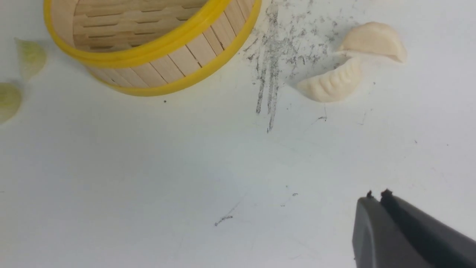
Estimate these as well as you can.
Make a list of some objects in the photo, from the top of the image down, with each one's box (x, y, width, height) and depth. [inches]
1. yellow bamboo steamer basket: [44, 0, 217, 96]; 11.7 in
2. white dumpling: [338, 22, 69, 41]; 11.2 in
3. pale green dumpling: [15, 38, 32, 43]; 16.8 in
4. white dumpling: [297, 58, 65, 44]; 11.0 in
5. pale green dumpling: [0, 83, 22, 42]; 16.6 in

